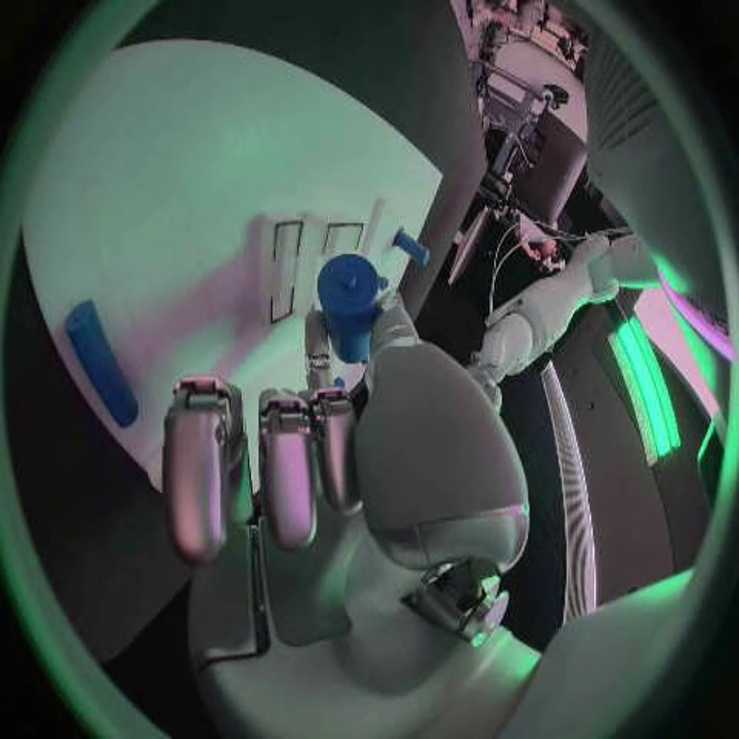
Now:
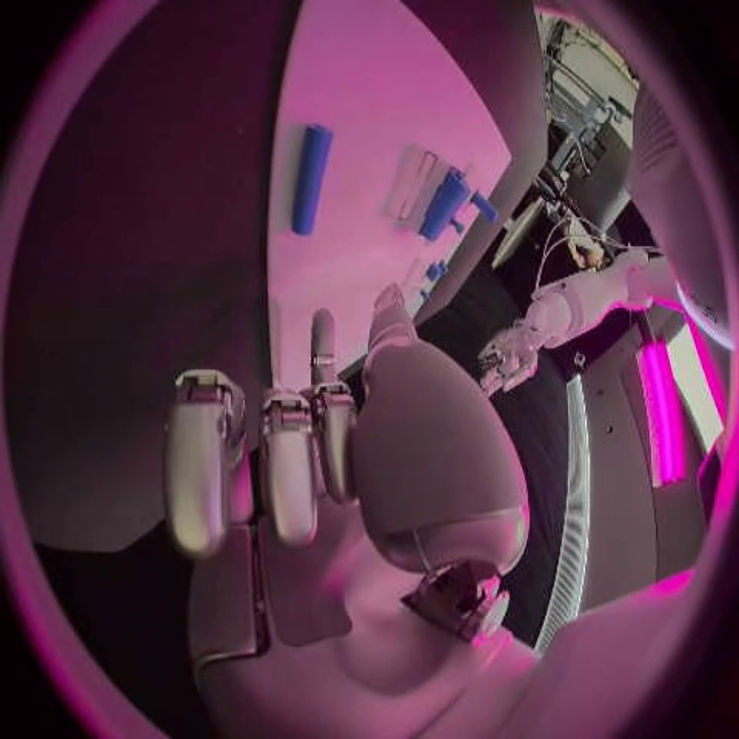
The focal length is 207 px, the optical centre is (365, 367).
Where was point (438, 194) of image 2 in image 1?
[324, 268]
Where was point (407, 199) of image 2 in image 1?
[273, 297]
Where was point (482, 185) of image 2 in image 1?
[408, 220]
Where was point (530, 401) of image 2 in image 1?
[507, 404]
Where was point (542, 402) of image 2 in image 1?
[519, 401]
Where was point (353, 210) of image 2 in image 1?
[201, 343]
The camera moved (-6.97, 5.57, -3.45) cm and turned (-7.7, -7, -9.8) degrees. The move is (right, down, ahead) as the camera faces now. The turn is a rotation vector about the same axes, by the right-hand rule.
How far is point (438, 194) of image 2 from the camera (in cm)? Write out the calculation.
In image 1: (324, 268)
Lens distortion: too large to triangulate
Depth ≈ 15.7 cm
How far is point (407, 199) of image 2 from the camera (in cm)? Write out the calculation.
In image 1: (273, 297)
Lens distortion: too large to triangulate
Depth ≈ 15.1 cm
